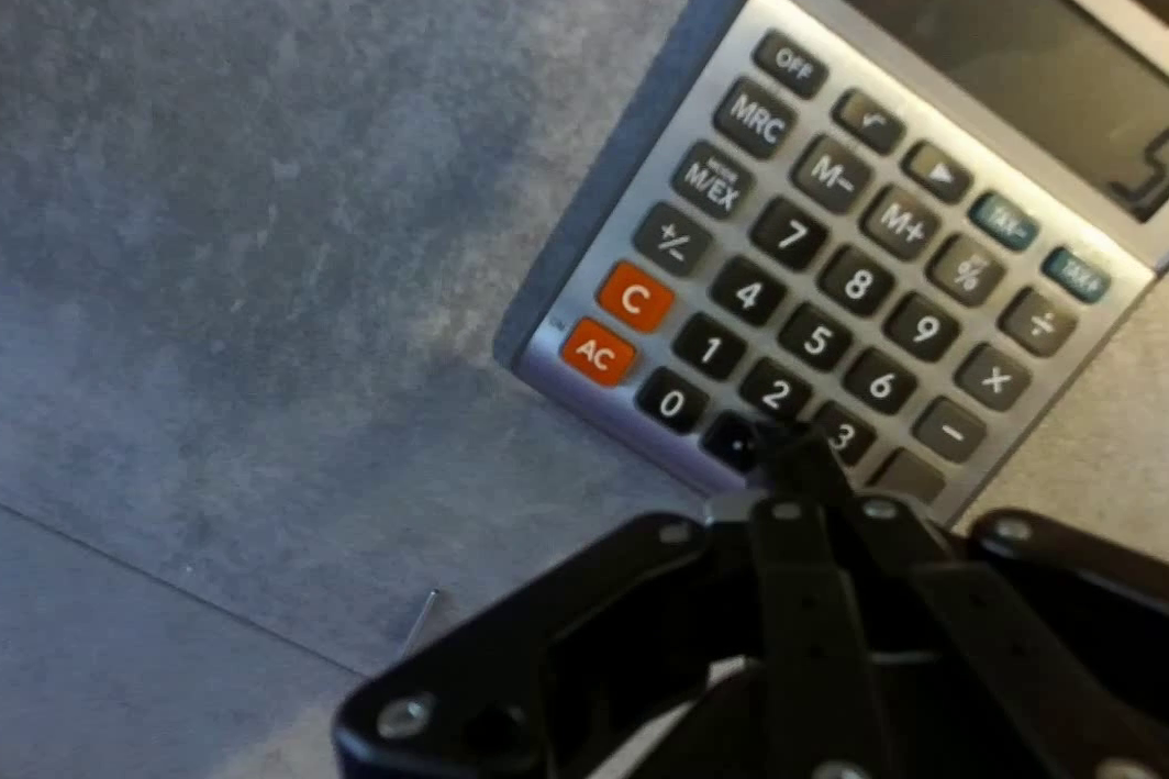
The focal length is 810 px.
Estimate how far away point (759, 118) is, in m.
0.16
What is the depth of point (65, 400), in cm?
18.6
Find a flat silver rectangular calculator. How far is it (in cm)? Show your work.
Position in the image: (904, 222)
Endpoints: (668, 42), (1125, 312)
Apparent size = √((1125 - 668)² + (312 - 42)²) = 531 px
Real size ≈ 11.2 cm
Distance from the camera = focal length × real size / apparent size = 810 × 11.2 / 531 = 17.1 cm
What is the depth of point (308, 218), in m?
0.18
